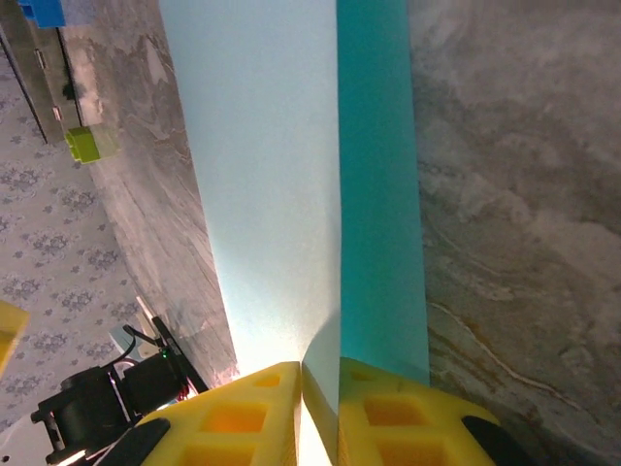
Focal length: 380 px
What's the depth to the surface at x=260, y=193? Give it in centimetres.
11.4 centimeters
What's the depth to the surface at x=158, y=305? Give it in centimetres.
48.7 centimeters
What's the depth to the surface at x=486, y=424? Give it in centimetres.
6.1 centimeters
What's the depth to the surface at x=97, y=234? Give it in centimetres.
67.9 centimeters
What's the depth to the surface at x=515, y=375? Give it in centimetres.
6.4 centimeters
